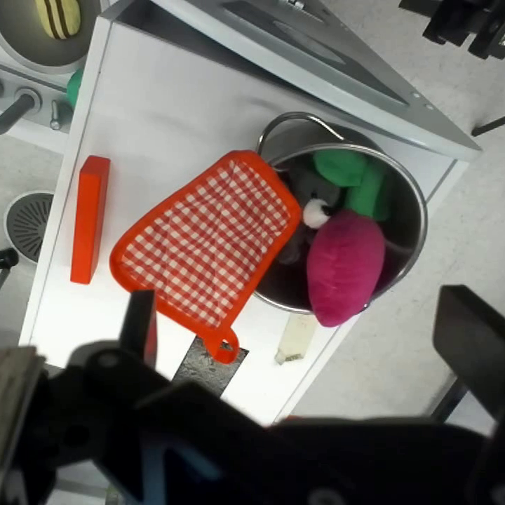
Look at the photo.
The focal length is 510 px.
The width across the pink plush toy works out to 1.7 inches.
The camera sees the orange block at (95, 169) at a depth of 13.4 inches.
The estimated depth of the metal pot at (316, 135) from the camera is 12.1 inches.
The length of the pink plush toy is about 2.8 inches.
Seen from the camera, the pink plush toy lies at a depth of 12.1 inches.
